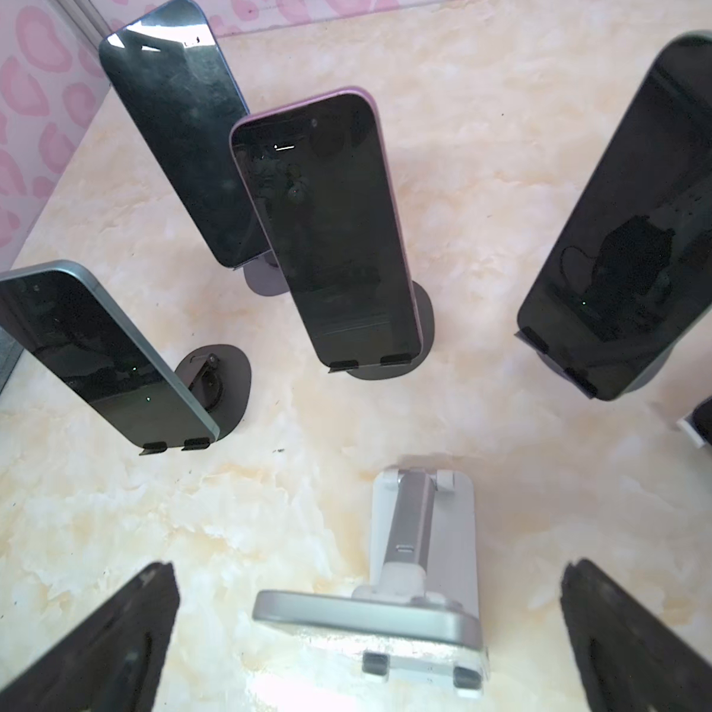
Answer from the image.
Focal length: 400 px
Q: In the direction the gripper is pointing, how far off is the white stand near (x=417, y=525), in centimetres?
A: 9 centimetres
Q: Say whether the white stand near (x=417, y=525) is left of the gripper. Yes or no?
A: no
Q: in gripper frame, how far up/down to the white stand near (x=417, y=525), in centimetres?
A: 8 centimetres down
